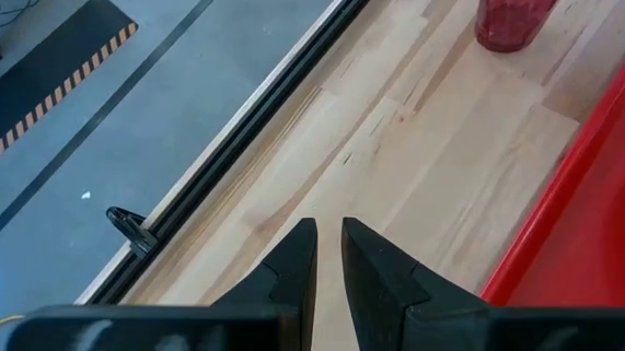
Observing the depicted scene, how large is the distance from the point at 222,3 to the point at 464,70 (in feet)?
5.557

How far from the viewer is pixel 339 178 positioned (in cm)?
37.9

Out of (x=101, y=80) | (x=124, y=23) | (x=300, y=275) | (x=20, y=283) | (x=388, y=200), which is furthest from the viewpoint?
(x=124, y=23)

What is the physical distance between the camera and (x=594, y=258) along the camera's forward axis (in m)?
0.304

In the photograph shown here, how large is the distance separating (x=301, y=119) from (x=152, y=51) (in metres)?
1.655

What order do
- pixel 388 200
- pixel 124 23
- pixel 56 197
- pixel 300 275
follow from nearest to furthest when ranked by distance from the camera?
pixel 300 275
pixel 388 200
pixel 56 197
pixel 124 23

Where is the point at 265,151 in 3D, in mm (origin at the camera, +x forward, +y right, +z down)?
(409, -55, -28)

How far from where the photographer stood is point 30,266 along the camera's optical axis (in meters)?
1.444

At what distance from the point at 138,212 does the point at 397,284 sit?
5.104 ft

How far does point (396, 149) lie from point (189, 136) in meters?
1.303

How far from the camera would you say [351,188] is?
1.221ft

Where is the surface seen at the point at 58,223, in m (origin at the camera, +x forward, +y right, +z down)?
(1.492, -1.106, 0.210)

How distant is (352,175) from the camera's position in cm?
37.7

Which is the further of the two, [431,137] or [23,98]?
[23,98]

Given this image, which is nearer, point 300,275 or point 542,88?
point 300,275

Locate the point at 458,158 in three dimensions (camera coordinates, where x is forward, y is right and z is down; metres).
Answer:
(0.362, 0.146, -0.018)

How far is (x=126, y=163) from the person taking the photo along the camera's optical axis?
5.033 ft

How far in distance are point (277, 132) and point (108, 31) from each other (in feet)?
6.463

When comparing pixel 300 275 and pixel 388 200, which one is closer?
pixel 300 275

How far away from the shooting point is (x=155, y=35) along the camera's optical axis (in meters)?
1.794

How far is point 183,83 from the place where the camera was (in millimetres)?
1634

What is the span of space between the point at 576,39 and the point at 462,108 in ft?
0.468

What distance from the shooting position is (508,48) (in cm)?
38.9
